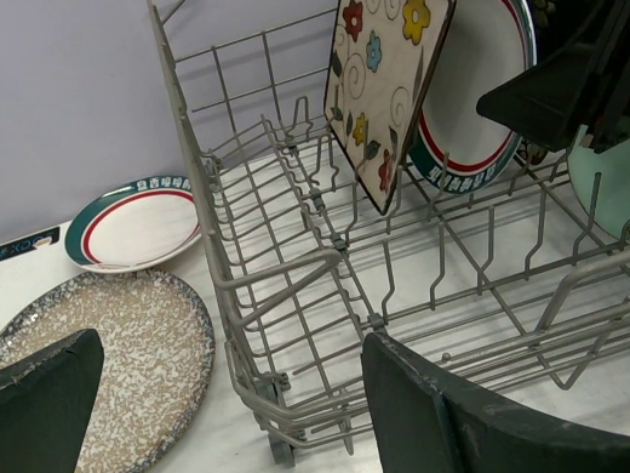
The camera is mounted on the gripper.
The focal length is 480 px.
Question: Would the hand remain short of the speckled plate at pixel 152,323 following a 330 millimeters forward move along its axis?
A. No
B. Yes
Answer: A.

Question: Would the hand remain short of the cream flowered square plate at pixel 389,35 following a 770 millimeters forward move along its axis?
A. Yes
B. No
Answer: B.

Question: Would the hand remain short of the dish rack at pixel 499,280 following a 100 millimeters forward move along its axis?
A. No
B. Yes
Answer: B.

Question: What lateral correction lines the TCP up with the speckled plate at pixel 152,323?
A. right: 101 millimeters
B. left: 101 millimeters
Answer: B.

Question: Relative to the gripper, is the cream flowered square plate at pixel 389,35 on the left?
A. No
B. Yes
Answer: A.

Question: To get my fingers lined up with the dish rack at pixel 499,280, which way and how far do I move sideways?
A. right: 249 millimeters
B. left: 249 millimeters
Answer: A.

